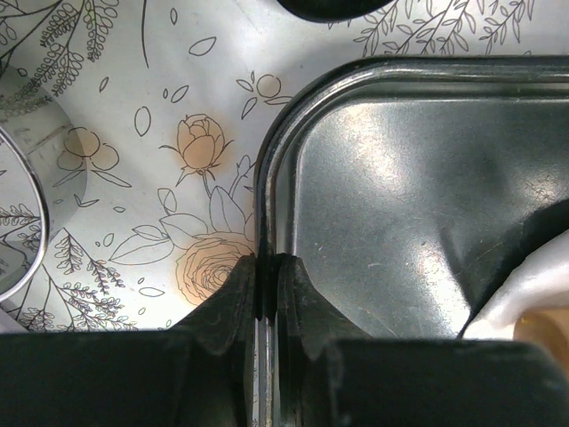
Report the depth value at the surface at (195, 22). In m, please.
0.112 m
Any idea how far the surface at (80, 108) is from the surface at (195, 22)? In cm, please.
4.5 cm
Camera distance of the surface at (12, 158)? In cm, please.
12.4 cm
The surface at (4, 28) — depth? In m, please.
0.107 m
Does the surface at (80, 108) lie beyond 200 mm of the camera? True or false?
False
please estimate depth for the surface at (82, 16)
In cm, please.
10.8 cm
